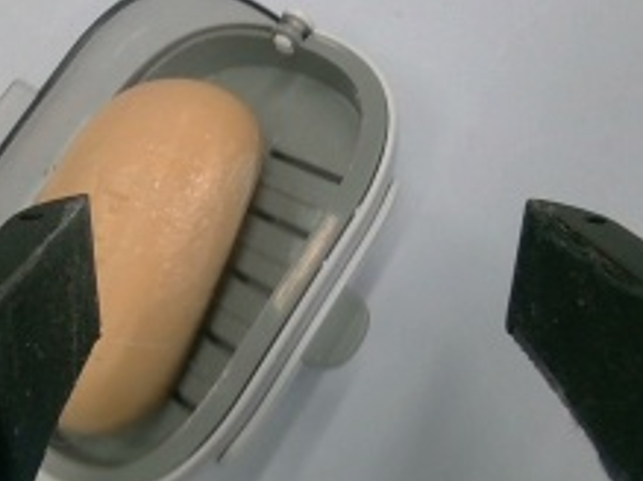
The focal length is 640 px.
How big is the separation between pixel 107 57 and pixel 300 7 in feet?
0.228

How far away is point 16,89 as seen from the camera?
0.209 m

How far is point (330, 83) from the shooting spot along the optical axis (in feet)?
0.643

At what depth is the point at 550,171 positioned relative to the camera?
217 millimetres

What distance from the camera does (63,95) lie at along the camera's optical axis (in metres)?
0.200

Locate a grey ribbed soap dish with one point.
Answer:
[374, 151]

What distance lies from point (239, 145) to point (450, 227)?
0.076m

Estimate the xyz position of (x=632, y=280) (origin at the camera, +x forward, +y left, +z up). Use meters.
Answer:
(0.084, -0.039, -0.005)

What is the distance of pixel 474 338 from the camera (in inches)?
8.07

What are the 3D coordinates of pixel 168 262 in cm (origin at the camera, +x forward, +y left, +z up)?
(16.4, 4.0, -0.6)

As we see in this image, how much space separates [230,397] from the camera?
157 millimetres

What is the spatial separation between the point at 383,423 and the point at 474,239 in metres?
0.066

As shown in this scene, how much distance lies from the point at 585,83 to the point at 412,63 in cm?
5.8

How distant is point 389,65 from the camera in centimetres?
22.3

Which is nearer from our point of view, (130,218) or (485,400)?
(130,218)

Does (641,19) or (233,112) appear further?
(641,19)

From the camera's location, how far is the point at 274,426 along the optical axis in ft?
0.639
